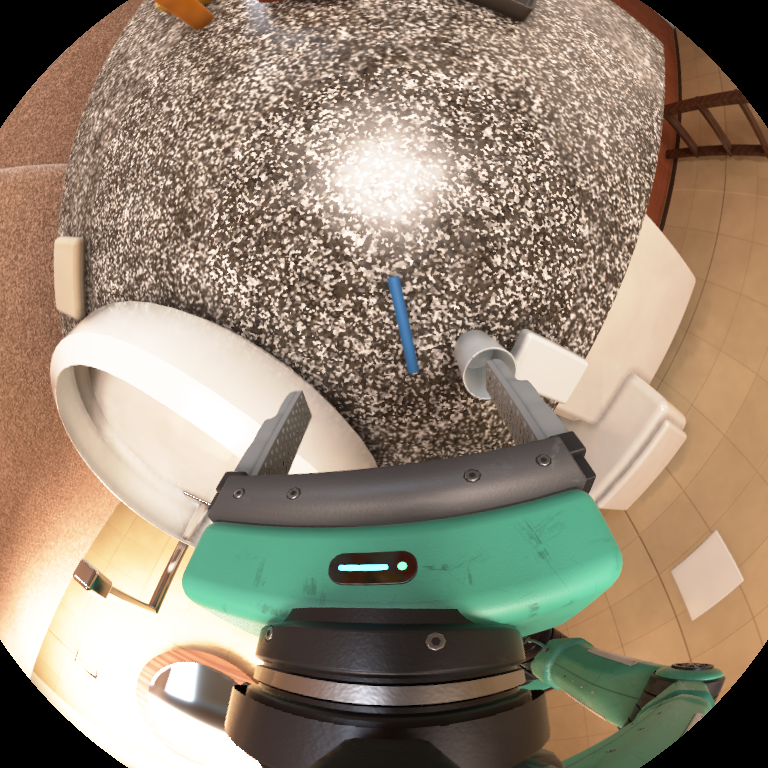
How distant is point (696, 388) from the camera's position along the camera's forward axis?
2.072ft

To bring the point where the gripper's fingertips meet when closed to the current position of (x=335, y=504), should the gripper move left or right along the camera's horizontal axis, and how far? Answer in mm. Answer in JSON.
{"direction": "left", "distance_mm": 19}

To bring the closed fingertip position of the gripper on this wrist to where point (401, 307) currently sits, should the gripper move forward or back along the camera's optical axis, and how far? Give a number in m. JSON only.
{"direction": "forward", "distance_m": 0.167}

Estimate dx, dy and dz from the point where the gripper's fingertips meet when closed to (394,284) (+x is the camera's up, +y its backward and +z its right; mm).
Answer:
(123, -154, 6)

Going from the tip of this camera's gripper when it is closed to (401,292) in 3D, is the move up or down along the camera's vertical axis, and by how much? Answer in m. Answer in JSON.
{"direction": "up", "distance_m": 0.115}

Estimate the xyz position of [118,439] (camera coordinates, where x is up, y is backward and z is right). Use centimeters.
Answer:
(-15.1, -50.2, -72.4)

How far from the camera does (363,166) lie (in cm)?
26.1

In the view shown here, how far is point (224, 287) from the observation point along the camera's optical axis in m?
0.335

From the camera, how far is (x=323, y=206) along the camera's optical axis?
0.286 meters

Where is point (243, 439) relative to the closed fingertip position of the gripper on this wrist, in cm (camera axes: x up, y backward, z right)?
(-5.9, -11.5, -16.3)

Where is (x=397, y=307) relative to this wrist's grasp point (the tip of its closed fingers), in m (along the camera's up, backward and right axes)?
(0.097, -0.167, 0.010)

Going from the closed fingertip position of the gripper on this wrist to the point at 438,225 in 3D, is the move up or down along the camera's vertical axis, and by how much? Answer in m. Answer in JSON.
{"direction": "up", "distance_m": 0.195}

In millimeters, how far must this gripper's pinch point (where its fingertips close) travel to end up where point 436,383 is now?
242

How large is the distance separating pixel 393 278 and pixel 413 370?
125 millimetres

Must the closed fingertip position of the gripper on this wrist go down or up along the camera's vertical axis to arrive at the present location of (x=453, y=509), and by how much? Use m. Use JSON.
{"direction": "down", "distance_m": 0.026}

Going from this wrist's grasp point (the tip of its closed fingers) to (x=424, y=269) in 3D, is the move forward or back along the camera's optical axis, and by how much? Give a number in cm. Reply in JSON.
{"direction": "forward", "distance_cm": 15.7}

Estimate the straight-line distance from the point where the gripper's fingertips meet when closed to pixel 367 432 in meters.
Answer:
0.291

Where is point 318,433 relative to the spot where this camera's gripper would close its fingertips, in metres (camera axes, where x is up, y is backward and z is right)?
(-0.058, -0.172, -0.088)
